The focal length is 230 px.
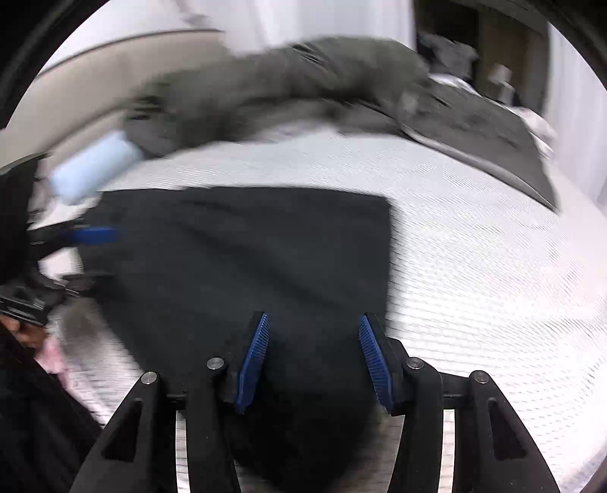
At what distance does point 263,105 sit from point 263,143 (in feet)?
0.394

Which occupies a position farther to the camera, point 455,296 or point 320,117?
point 320,117

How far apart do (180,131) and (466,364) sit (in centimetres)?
82.5

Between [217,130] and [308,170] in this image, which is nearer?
[308,170]

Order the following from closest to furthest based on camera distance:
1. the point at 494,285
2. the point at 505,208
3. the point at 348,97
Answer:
the point at 494,285 < the point at 505,208 < the point at 348,97

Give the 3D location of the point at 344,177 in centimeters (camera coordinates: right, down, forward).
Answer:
(5.7, -13.7, 37.8)

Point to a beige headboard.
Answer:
(76, 87)

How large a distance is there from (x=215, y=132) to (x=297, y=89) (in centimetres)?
26.3

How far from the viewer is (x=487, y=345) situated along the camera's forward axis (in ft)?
0.493

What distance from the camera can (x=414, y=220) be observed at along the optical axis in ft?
0.866

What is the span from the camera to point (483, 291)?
18.8 centimetres

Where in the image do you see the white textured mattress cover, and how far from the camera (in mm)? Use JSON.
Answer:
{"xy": [474, 265], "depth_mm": 212}

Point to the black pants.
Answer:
(242, 265)

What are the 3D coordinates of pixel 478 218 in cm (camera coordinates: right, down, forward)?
(24.6, -5.8, 27.5)

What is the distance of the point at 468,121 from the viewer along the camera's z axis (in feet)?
1.484

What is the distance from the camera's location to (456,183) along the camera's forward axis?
1.131 feet

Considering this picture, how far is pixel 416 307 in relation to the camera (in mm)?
181

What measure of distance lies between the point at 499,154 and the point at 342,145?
0.397 m

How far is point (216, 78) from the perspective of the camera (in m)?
0.486

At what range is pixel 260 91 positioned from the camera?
506 millimetres
